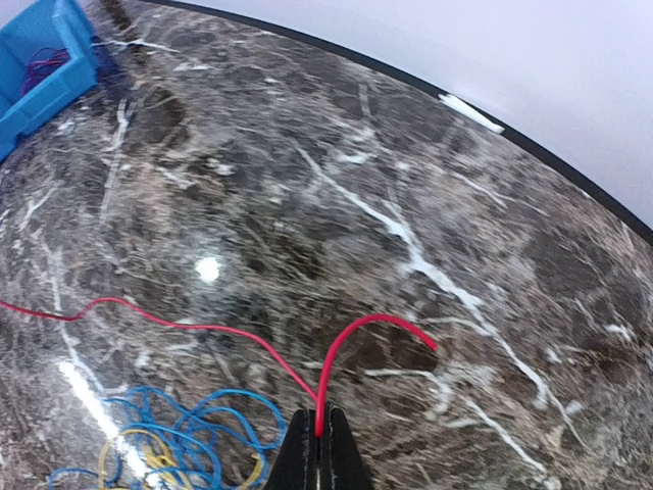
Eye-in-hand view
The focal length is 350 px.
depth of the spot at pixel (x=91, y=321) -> 241 mm
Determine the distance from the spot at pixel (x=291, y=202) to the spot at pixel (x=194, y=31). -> 309 mm
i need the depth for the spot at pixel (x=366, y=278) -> 232 mm
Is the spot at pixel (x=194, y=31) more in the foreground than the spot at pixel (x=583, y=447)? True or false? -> False
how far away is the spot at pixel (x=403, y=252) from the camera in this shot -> 236 mm
